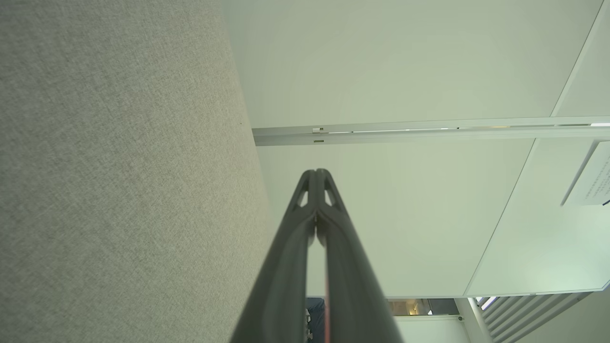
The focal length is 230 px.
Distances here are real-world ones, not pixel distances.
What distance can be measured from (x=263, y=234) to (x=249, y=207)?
4.34 inches

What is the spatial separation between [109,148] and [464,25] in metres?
0.758

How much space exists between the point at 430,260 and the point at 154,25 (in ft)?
4.251

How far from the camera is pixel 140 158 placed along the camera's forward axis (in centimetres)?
18.0

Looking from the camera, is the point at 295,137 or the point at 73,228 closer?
the point at 73,228

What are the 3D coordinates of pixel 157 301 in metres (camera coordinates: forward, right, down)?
(0.194, -0.128, 0.120)

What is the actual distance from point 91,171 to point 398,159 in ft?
2.683

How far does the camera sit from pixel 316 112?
749 millimetres

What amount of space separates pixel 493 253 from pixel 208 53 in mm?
1338

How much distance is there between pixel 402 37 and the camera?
602mm

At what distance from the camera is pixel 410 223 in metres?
0.968

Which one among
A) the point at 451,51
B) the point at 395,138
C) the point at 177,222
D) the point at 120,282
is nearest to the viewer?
the point at 120,282

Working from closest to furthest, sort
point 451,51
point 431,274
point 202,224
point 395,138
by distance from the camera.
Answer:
1. point 202,224
2. point 451,51
3. point 395,138
4. point 431,274

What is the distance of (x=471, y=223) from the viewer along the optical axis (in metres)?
0.939

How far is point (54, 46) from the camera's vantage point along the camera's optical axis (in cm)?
12.0

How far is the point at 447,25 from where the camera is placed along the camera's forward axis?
0.573 m

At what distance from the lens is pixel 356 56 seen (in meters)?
0.642

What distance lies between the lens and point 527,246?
3.214ft

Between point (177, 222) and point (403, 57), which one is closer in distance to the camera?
point (177, 222)

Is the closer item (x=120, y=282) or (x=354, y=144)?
(x=120, y=282)

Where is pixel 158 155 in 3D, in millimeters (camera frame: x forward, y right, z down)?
(198, -126, -7)

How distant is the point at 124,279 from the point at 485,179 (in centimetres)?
102.8

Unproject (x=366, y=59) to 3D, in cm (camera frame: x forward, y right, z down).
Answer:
(64.4, 17.2, -28.9)
